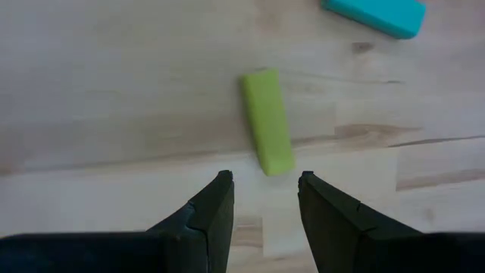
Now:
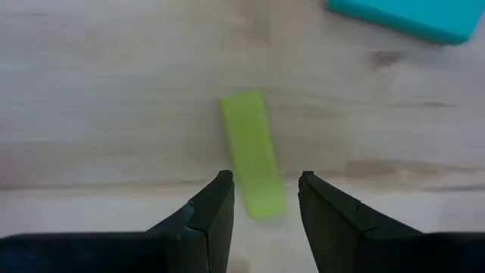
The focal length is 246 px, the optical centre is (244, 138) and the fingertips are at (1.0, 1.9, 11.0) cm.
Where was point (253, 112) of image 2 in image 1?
[271, 87]
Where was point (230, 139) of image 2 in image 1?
[253, 110]
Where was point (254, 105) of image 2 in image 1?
[271, 81]
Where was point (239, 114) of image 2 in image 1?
[260, 88]
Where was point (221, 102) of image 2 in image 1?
[244, 80]
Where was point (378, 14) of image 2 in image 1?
[359, 14]
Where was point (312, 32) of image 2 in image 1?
[310, 26]
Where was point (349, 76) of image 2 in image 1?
[336, 60]
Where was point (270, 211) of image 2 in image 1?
[285, 169]
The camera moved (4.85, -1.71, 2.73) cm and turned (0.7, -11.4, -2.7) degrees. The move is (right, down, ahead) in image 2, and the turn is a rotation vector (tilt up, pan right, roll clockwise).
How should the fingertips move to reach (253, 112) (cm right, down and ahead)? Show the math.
In image 1: (271, 87)
Lens distortion: small
Corrected for the turn = (271, 87) rotated by (-0.7, 11.4, 2.7) degrees = (325, 91)
Disparity in x = 325 − 253 = 72 px
Pixels from centre = 325 − 244 = 81 px
Depth = (focal length × move right − pixels from centre × move ahead) / disparity = (246 × 4.85 − 81 × 2.73) / 72 = (1193.1 − 221.13) / 72 = 971.97 / 72 = 13.5 cm
Right of the camera = (x − centre x) × depth / focal length = (253 − 244) × 13.5 / 246 = 0.5 cm
Down from the camera = (y − centre y) × depth / focal length = (112 − 138) × 13.5 / 246 = -1.4 cm
From the fingertips = (right, down, depth) − fingertips = (0.5, -1.4, 13.5) − (1.0, 1.9, 11.0) = (-0.5, -3.3, 2.5) cm
Between the fingers? no
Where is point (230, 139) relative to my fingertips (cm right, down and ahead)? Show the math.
In image 1: (253, 110)
Lens distortion: small
Corrected for the turn = (253, 110) rotated by (-0.7, 11.4, 2.7) degrees = (304, 114)
Disparity in x = 304 − 230 = 74 px
Pixels from centre = 304 − 244 = 60 px
Depth = (focal length × move right − pixels from centre × move ahead) / disparity = (246 × 4.85 − 60 × 2.73) / 74 = (1193.1 − 163.8) / 74 = 1029.3 / 74 = 13.9 cm
Right of the camera = (x − centre x) × depth / focal length = (230 − 244) × 13.9 / 246 = -0.8 cm
Down from the camera = (y − centre y) × depth / focal length = (139 − 138) × 13.9 / 246 = 0.1 cm
From the fingertips = (right, down, depth) − fingertips = (-0.8, 0.1, 13.9) − (1.0, 1.9, 11.0) = (-1.8, -1.8, 2.9) cm
Between the fingers? no
